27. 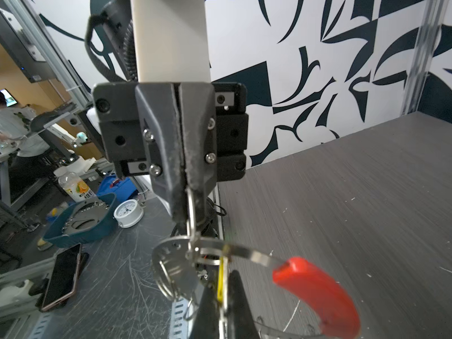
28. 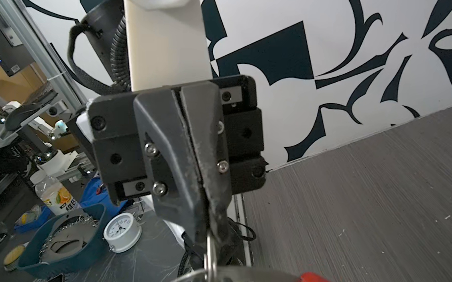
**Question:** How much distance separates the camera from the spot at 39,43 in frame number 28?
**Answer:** Around 56.6 cm.

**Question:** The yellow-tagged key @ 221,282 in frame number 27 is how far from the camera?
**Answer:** Its depth is about 8.3 cm.

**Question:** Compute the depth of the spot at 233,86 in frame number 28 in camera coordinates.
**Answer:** Around 16.9 cm.

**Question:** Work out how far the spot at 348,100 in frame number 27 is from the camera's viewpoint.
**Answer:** It's about 67.8 cm away.

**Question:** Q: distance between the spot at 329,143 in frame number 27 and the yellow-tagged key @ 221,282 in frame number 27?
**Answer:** 69.0 cm or so.

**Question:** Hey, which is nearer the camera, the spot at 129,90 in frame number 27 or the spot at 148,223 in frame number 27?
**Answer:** The nearer one is the spot at 129,90 in frame number 27.

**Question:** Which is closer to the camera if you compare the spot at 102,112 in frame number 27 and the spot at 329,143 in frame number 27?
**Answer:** That would be the spot at 102,112 in frame number 27.

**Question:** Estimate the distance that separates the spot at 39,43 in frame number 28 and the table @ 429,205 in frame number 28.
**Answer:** Roughly 82.4 cm.

